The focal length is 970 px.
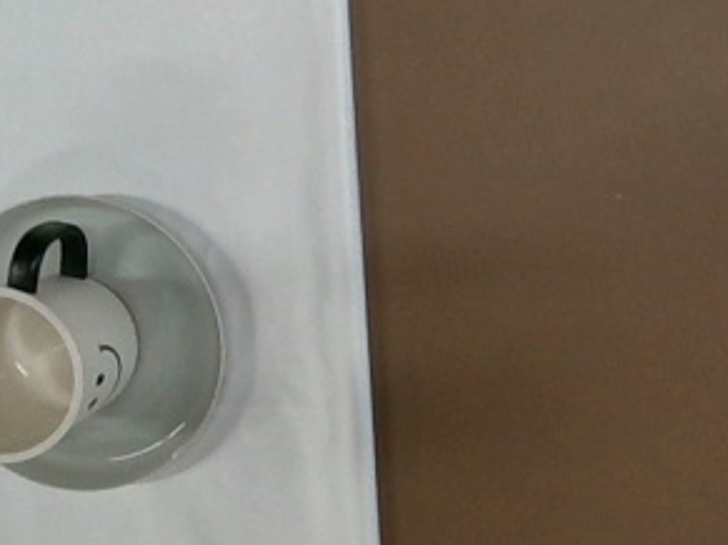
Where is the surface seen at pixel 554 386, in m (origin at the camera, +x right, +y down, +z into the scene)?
(0.117, 0.070, 0.587)

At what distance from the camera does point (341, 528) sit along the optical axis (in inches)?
24.82

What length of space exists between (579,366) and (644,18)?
211 mm

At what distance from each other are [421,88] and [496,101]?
0.149 feet

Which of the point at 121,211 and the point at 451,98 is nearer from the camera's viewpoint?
the point at 451,98

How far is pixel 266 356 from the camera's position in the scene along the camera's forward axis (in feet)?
2.043

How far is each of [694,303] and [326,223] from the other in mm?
228

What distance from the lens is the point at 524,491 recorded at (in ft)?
1.974

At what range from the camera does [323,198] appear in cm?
59.9

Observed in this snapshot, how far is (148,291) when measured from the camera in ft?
2.063

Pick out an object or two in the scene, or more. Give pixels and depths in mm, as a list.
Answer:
- gray plate [183,358]: 631 mm
- white mug [18,366]: 655 mm

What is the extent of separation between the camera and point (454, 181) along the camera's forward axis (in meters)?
0.580

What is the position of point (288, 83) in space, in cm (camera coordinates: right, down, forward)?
(-4.4, -11.4, 59.2)

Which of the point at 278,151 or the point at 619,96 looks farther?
the point at 278,151

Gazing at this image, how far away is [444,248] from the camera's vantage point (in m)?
0.588

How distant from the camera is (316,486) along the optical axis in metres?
0.630

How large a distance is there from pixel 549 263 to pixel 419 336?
0.301ft

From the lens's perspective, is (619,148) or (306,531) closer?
(619,148)
